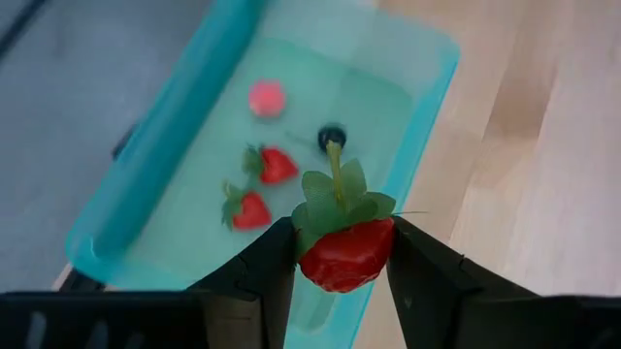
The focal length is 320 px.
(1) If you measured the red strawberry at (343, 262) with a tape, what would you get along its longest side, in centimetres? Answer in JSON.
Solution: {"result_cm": 2.7}
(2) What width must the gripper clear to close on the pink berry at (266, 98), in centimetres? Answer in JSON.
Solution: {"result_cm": 3.0}
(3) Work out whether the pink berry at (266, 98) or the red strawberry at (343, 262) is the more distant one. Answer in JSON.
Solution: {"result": "pink berry"}
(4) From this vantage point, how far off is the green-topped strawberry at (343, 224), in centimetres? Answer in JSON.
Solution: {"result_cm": 8.7}
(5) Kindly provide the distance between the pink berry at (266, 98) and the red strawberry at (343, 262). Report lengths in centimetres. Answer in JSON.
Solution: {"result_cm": 20.6}
